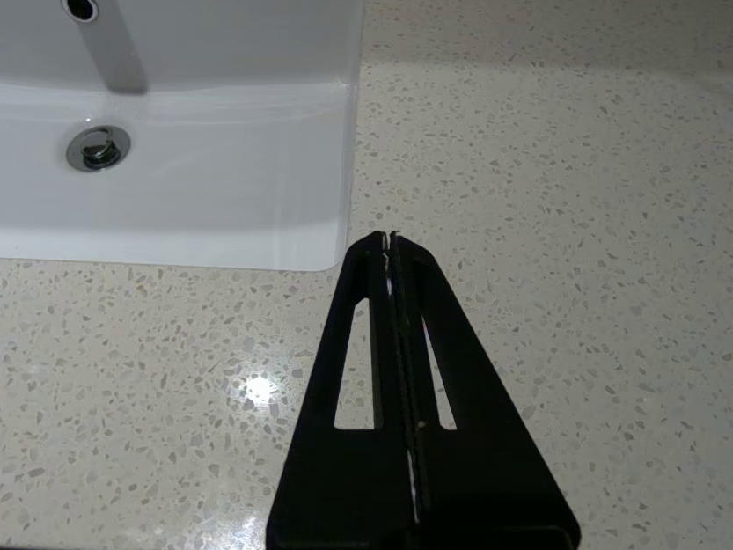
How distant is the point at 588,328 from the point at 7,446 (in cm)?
25.5

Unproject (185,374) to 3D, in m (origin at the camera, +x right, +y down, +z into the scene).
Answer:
(-0.079, 0.043, 0.244)

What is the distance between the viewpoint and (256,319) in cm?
25.9

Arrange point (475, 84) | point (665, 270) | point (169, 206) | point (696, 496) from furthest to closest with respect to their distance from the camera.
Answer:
point (169, 206) → point (475, 84) → point (665, 270) → point (696, 496)

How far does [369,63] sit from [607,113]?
14.8 centimetres

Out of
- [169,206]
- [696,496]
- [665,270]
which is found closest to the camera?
[696,496]

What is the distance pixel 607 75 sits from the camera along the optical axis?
354 millimetres

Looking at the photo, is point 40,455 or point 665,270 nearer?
point 40,455

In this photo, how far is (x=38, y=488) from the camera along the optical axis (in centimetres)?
21.6

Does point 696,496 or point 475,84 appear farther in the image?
point 475,84

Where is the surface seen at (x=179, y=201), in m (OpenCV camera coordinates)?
(-0.163, -0.063, 0.485)

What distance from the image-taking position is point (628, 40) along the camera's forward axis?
0.37m

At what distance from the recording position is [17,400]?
0.24 metres

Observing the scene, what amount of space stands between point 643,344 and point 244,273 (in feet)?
0.61

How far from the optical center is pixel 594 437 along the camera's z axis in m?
0.23

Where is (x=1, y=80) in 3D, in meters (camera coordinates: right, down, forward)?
(-0.362, -0.193, 0.543)

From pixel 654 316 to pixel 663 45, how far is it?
0.21m

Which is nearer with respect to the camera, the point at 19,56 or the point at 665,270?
the point at 665,270

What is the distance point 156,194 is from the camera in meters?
0.49

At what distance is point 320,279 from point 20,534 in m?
0.16

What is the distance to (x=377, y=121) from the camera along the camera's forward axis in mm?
332

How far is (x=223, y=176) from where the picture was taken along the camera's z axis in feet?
1.63

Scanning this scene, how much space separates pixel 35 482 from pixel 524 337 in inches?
8.38
